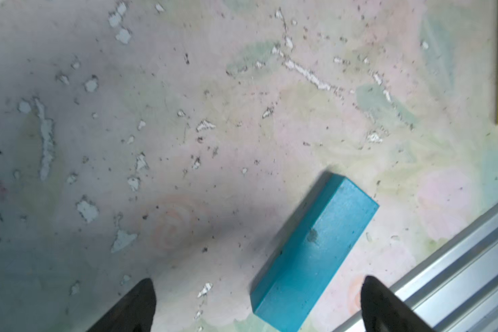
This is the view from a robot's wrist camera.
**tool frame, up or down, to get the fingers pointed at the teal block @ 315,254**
Down

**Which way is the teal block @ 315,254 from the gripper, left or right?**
Right

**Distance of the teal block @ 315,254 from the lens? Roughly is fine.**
~0.13 meters

